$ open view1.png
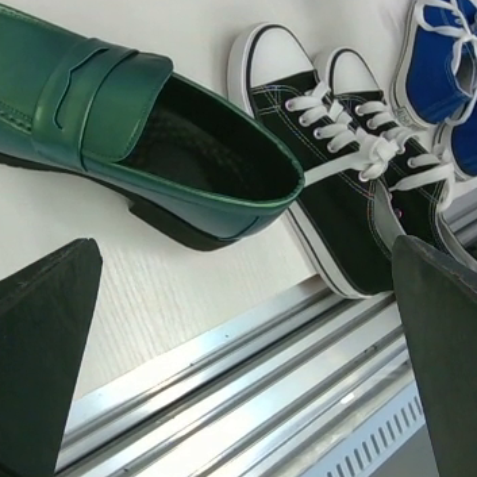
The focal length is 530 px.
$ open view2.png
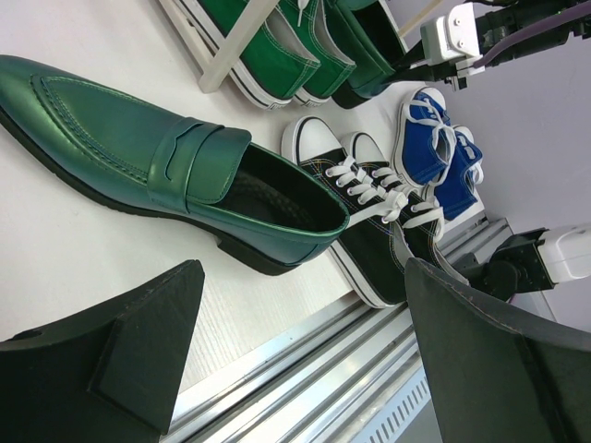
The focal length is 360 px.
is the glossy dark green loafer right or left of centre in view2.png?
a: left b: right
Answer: a
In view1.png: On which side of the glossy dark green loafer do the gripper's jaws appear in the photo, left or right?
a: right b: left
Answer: a
